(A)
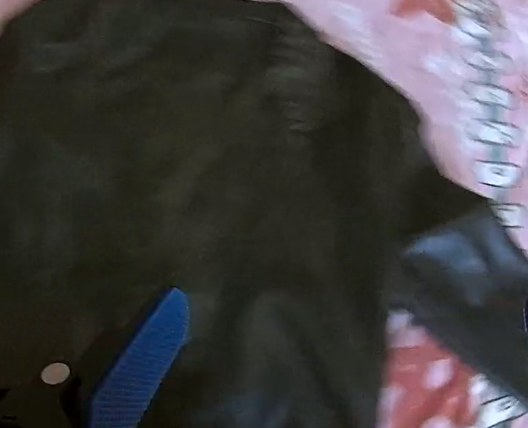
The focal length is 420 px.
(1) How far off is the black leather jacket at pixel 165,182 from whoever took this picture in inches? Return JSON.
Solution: {"value_in": 16.9}
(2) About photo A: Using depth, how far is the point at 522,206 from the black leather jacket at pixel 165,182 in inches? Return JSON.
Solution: {"value_in": 17.4}
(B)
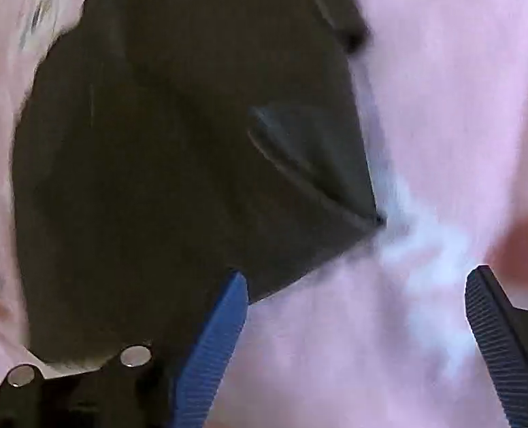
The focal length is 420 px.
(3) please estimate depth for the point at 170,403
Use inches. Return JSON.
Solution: {"value_in": 2.9}
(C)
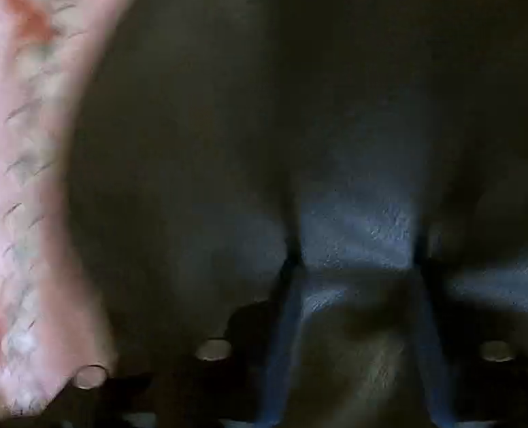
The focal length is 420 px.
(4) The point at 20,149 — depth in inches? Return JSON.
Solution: {"value_in": 13.6}
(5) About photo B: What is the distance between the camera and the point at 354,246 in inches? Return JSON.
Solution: {"value_in": 8.6}
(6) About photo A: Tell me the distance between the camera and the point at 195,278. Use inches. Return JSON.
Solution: {"value_in": 16.0}
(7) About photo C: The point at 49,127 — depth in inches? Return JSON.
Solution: {"value_in": 11.7}
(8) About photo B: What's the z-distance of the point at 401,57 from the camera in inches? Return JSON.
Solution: {"value_in": 8.1}
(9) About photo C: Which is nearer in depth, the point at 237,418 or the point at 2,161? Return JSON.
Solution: {"value": "point at 237,418"}
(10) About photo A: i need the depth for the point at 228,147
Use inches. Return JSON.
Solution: {"value_in": 17.5}
